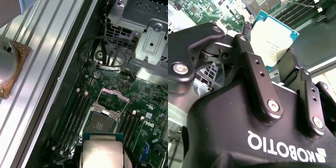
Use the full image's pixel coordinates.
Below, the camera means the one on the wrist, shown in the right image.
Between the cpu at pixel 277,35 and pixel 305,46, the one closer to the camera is the cpu at pixel 277,35.
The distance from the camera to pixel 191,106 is 0.059 m.
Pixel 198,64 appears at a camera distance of 0.095 m.
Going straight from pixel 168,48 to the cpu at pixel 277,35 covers 0.095 m.
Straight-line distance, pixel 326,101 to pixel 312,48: 0.168 m.
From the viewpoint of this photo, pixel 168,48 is 0.064 m away.
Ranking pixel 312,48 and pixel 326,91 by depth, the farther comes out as pixel 312,48.
